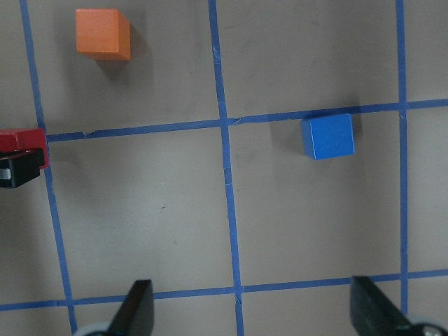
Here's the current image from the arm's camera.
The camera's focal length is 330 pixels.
Along the camera's viewing axis, the blue block is 388 mm out.
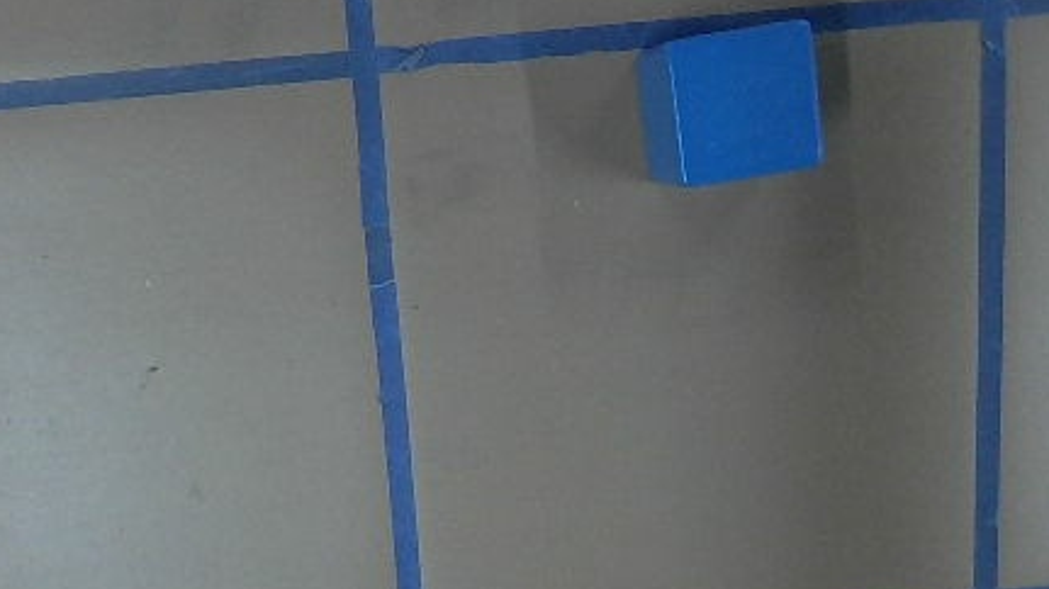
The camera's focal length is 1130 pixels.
Along the camera's viewing axis, the blue block is 383 mm out.
